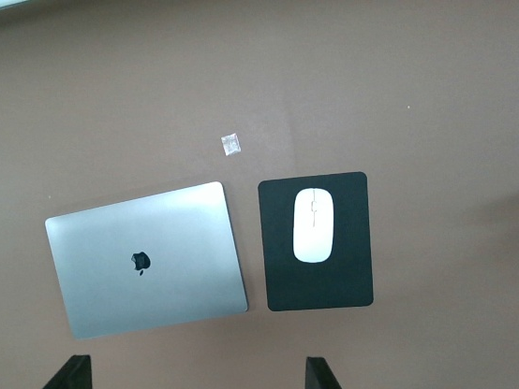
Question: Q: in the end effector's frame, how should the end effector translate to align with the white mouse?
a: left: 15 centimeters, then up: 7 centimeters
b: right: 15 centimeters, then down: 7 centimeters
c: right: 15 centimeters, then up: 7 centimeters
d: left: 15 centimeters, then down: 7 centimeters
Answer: c

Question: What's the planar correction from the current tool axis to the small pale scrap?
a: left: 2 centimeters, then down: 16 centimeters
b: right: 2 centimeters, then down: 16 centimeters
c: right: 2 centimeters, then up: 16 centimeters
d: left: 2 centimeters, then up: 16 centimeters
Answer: c

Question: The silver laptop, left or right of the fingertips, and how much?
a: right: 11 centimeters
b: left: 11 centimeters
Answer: b

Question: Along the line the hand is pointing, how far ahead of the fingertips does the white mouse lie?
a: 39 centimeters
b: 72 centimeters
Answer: a

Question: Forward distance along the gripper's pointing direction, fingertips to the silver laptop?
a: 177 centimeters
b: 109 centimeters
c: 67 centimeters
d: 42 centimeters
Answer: d

